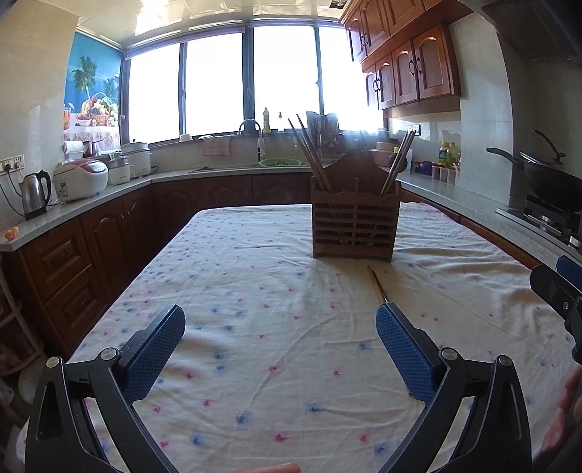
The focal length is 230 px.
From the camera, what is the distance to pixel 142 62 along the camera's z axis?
1.578 m

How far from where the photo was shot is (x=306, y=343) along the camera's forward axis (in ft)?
0.736

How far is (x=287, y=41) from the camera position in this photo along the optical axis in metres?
1.697

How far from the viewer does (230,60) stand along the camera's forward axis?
173.4cm

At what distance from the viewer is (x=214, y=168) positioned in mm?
1868

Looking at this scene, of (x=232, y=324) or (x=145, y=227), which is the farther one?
(x=145, y=227)

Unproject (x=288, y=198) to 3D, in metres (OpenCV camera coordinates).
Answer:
(-0.013, -0.245, 1.500)

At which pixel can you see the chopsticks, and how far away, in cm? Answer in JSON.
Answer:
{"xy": [376, 284], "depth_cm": 32.0}

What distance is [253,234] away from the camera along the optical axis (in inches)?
20.28

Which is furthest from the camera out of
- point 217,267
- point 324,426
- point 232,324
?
point 217,267

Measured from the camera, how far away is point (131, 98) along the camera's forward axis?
171.7cm

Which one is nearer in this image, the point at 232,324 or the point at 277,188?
the point at 232,324

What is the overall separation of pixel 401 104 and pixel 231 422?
173.1 cm

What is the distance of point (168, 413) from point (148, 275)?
262mm

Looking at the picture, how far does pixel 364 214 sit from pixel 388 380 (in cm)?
25.8

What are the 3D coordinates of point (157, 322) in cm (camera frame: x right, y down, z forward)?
(-5.5, 3.6, 8.2)

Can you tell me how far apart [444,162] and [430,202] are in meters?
0.704

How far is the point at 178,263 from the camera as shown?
37.7cm
